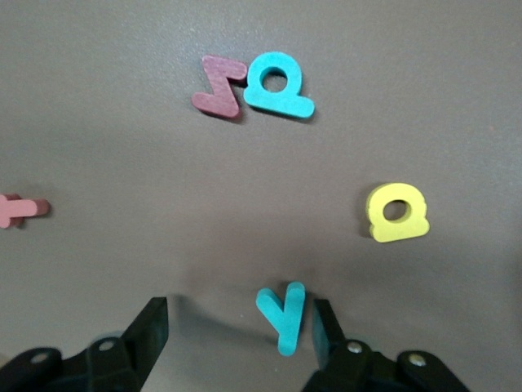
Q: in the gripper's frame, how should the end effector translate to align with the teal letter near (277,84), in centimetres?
right by 1.7 centimetres / up by 11.3 centimetres

